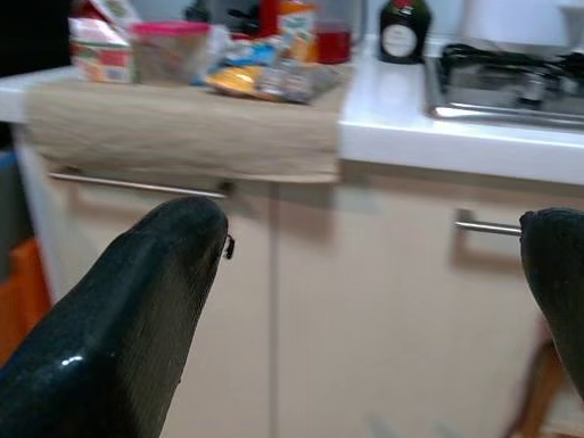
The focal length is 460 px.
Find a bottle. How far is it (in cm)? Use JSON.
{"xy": [296, 13], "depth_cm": 59.2}
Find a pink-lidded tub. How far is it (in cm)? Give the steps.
Position in the image: (170, 49)
Edges: (133, 52), (205, 52)
Apparent span = 205 − 133 = 72 px
Real span ≈ 7.8 cm
Depth = focal length × real span ÷ apparent span = 460 × 7.8 ÷ 72 = 49.8 cm
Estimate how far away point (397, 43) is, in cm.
80.5
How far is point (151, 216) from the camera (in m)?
0.083
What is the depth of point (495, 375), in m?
0.495
